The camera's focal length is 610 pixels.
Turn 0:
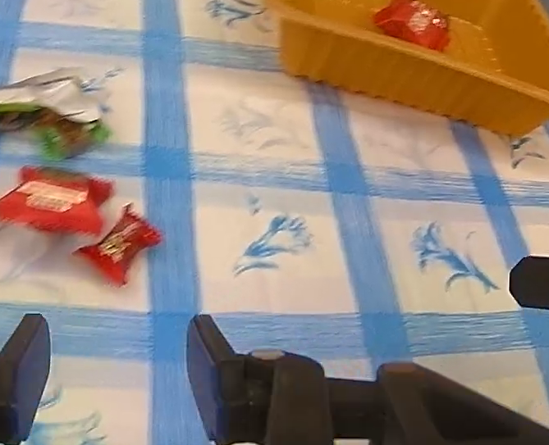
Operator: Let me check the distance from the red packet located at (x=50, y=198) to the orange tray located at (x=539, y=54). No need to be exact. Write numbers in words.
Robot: Forty-three centimetres.
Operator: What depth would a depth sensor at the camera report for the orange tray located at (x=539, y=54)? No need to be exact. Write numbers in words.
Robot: Fifty centimetres.
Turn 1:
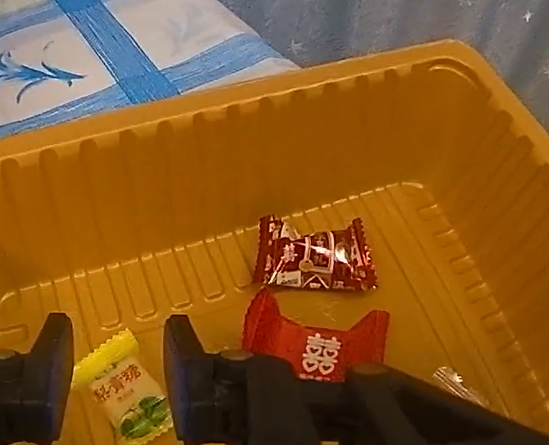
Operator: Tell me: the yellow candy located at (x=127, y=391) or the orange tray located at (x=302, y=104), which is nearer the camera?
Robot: The yellow candy.
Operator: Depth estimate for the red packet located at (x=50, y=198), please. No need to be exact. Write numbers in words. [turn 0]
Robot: Twenty-eight centimetres.
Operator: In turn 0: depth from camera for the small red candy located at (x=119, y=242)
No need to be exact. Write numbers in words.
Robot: Thirty centimetres.
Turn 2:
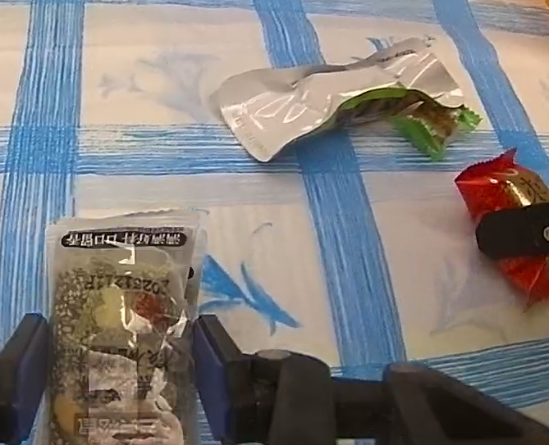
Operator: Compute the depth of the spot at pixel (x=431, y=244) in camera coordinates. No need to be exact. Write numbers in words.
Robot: Twenty-six centimetres.
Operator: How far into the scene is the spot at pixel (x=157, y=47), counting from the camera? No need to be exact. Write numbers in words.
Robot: Twenty-nine centimetres.
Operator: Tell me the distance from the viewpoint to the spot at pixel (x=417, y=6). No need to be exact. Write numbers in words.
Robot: Thirty-five centimetres.
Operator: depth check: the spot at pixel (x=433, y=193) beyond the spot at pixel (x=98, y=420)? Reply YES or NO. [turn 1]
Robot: YES.
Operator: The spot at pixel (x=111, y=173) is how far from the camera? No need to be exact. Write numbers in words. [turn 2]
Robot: Twenty-four centimetres.
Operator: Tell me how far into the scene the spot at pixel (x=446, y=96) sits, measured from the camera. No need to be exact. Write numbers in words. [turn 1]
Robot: Twenty-eight centimetres.
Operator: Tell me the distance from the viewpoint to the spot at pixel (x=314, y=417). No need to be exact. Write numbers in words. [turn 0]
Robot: Nine centimetres.
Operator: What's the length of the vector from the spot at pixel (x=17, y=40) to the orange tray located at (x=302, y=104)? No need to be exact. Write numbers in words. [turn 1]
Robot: Twenty-one centimetres.
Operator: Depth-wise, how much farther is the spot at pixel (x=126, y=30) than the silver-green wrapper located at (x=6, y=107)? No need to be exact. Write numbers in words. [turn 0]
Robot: Ten centimetres.
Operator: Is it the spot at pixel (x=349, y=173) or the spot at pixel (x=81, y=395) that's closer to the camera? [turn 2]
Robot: The spot at pixel (x=81, y=395).
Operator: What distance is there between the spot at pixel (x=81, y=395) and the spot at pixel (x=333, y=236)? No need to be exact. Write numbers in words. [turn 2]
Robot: Thirteen centimetres.
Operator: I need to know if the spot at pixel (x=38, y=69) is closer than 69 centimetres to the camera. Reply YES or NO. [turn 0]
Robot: YES.
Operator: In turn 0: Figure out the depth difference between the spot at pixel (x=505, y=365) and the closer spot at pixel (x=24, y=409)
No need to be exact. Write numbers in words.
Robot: Twenty-six centimetres.
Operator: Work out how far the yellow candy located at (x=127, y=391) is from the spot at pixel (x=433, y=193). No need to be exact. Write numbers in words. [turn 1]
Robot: Eighteen centimetres.
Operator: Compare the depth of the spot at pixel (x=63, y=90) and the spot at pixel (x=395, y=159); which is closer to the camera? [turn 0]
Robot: The spot at pixel (x=63, y=90).
